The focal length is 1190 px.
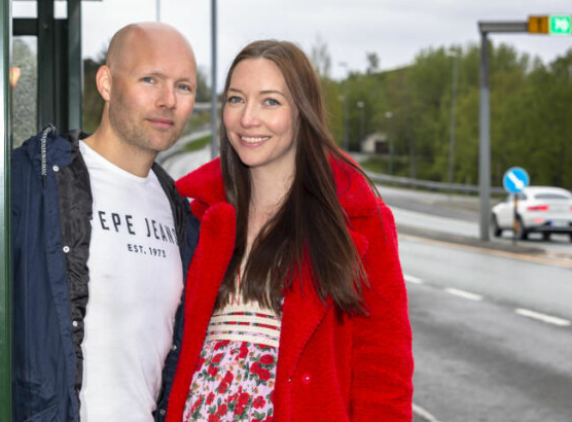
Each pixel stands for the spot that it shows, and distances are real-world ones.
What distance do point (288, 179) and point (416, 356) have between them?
31.5 ft

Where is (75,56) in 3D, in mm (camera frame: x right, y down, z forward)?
(-890, -654, 5079)

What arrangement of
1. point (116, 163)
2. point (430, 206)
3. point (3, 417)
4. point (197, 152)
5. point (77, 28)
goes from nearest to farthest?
1. point (3, 417)
2. point (116, 163)
3. point (77, 28)
4. point (430, 206)
5. point (197, 152)

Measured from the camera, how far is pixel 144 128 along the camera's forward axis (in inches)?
106

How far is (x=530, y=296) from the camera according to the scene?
1760cm

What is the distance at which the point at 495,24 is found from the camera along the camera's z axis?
2856 centimetres

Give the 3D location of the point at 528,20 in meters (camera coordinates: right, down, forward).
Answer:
(5.76, -4.53, 28.43)

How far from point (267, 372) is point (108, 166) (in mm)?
612

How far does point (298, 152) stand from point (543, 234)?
31.4 metres

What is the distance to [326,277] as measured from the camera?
2.39m

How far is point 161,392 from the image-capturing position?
262 centimetres

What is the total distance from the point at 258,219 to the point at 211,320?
261mm

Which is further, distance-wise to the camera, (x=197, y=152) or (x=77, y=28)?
(x=197, y=152)

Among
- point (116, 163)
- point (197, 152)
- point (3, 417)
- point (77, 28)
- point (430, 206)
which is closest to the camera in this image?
point (3, 417)

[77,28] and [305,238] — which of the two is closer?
[305,238]

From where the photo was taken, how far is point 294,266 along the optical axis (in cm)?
246

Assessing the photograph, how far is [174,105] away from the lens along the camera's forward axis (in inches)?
107

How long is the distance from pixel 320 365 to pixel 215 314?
269 millimetres

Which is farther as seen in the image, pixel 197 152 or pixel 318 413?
pixel 197 152

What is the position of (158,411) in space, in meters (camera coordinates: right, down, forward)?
(-0.28, 0.44, 2.62)

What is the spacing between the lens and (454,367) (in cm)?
1141

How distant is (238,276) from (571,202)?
30.2 m

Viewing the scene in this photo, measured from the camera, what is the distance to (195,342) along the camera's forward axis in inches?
96.8
